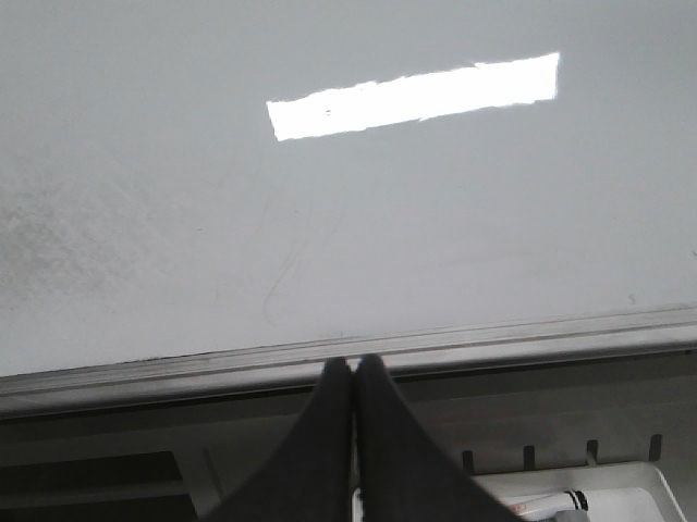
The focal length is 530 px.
> In this picture, how far from the camera is the tray at (x=610, y=483)? [centimetres] Round it.
35 cm.
> I'd like the distance from the camera to the faint thin curved trace at (x=273, y=287). [centimetres] Round it.
29 cm.
> Next, the distance between the tray at (x=610, y=483) and the faint thin curved trace at (x=273, y=287). [centimetres] Round it.
26 cm.
